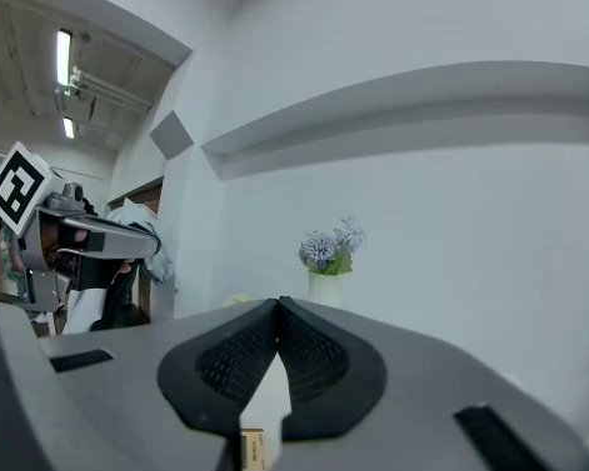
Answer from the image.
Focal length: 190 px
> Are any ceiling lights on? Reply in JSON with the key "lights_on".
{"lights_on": true}
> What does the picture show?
A gripper camera's view of a white room with a vase of flowers ahead and, at the left, another device with a black-and-white square marker near a partly hidden person.
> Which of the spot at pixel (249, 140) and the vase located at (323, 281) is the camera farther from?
spot at pixel (249, 140)
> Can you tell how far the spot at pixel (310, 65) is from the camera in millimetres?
454
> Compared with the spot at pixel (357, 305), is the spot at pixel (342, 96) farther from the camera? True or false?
false
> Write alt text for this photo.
A gripper's black fingers in front of a white wall, with purple-blue flowers in a white vase beyond them.
